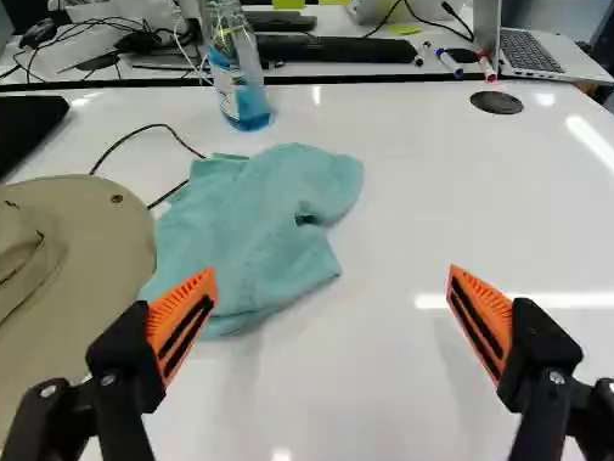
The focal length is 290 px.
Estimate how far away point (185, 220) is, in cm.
29.6
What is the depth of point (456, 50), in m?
0.685
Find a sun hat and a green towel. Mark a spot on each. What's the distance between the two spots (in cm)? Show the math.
Sun hat: at (75, 273), depth ~ 25.7 cm
Green towel: at (263, 226), depth ~ 26.9 cm
Offset in the image plane ~ 17.1 cm
Depth offset = 26.9 - 25.7 = 1.2 cm
Distance = sqrt(offset in the image plane**2 + depth offset**2) = sqrt(17.1**2 + 1.2**2) = 17.1 cm
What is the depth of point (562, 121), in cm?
48.2
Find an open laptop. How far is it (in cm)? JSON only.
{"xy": [542, 52], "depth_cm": 65.9}
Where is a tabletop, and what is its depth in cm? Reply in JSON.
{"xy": [426, 213], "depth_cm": 33.3}
